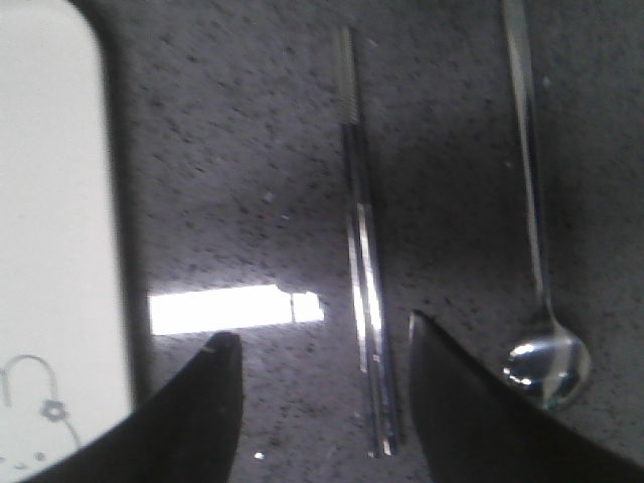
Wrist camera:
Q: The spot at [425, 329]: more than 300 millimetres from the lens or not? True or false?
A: false
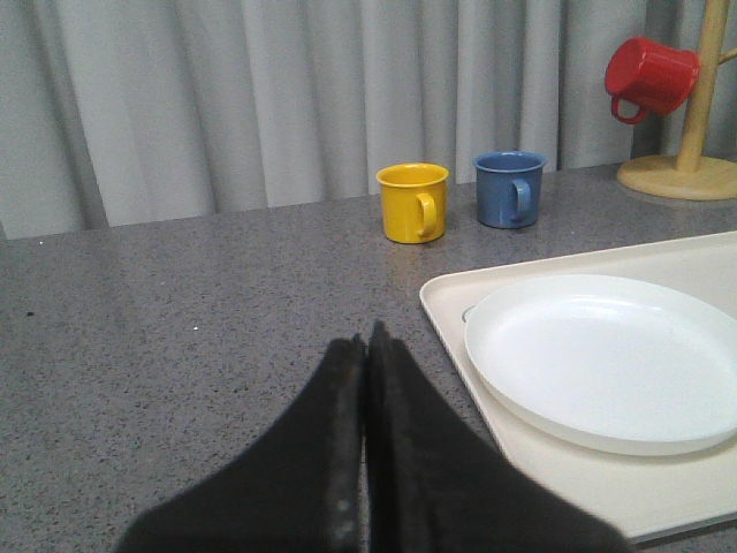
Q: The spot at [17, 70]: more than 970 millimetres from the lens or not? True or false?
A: false
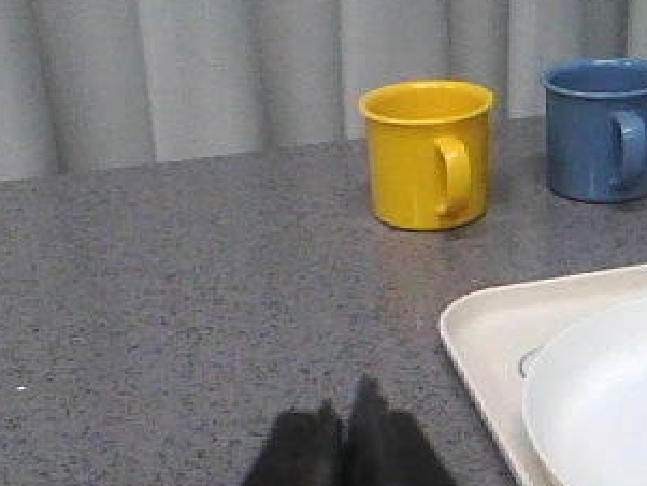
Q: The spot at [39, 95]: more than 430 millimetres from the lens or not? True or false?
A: true
